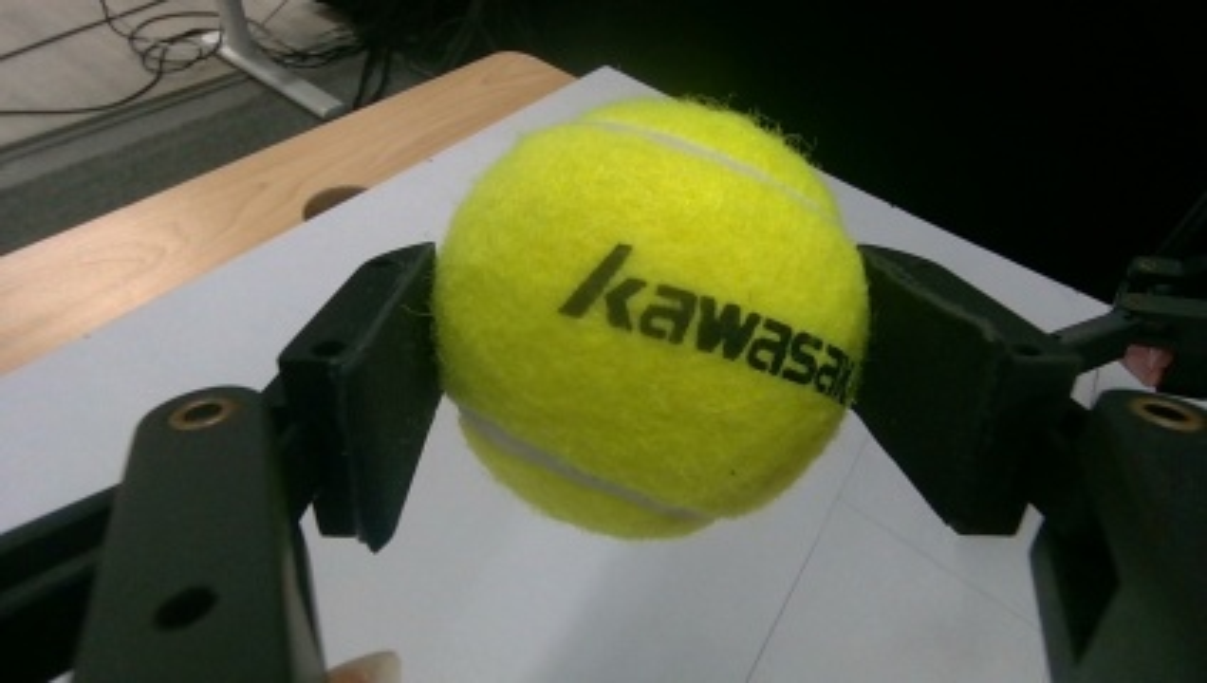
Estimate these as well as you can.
- Does a 10 centimetres opening suffice to grasp the tennis ball across its width? Write 1 for yes and 0 for no.
- 1
